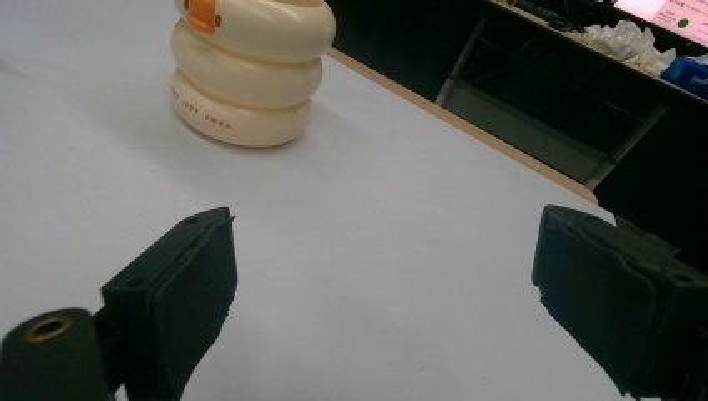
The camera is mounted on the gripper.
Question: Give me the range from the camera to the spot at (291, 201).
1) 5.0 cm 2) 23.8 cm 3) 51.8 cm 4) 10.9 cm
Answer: 2

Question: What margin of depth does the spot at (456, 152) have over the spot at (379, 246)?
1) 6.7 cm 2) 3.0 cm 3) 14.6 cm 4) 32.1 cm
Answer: 3

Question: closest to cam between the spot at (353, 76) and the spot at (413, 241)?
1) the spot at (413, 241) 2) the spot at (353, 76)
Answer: 1

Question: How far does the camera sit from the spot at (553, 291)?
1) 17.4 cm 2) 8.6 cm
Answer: 2

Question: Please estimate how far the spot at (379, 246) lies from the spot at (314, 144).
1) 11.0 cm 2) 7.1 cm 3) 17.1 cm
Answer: 1

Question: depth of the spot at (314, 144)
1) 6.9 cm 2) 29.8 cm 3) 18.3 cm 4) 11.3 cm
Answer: 2

